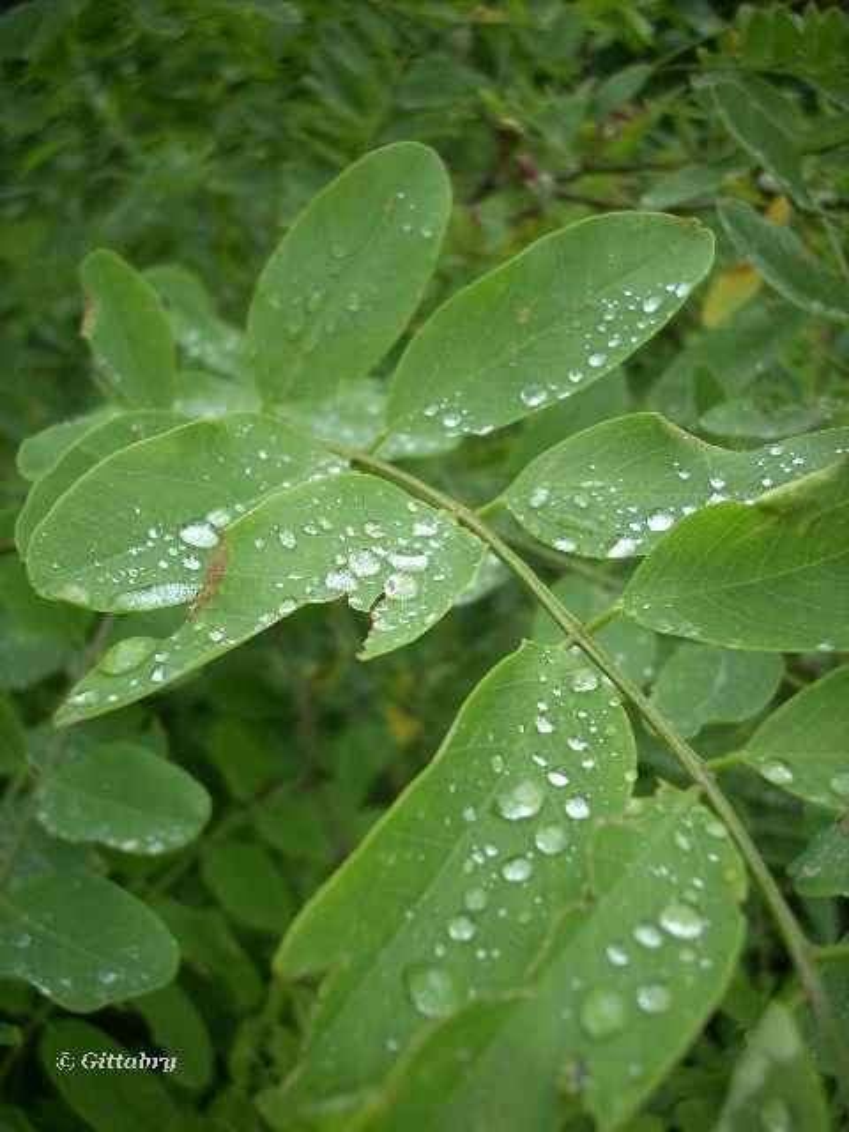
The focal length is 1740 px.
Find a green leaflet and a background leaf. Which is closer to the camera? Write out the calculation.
Green leaflet: pixel (458, 871), depth: about 12.9 cm
Background leaf: pixel (349, 273), depth: about 18.2 cm
Comparison: 12.9 < 18.2
Closer: green leaflet
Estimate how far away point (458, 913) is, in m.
0.128
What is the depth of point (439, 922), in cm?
12.7
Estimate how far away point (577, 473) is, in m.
0.163
